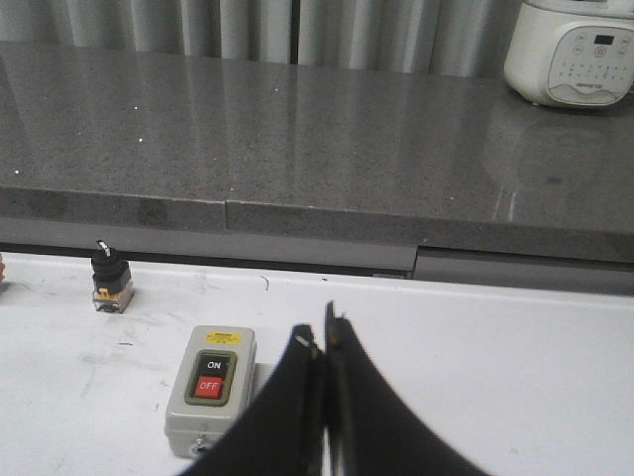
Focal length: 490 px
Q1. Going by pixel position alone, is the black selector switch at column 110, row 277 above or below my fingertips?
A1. The black selector switch at column 110, row 277 appears above the fingertips in the photo.

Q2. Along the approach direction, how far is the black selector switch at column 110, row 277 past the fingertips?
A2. About 34.3 centimeters along the axis.

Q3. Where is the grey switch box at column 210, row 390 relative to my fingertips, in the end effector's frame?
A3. The TCP reaches the grey switch box at column 210, row 390 after a tool-frame translation of 8.3 centimeters to the left, 17.7 centimeters down and 20.7 centimeters forward.

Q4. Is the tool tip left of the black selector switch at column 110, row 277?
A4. no

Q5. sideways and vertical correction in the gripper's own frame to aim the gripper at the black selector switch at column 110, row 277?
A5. The in-plane displacement from the gripper axis to the black selector switch at column 110, row 277 amounts to 20.9 centimeters to the left and 14.9 centimeters down.

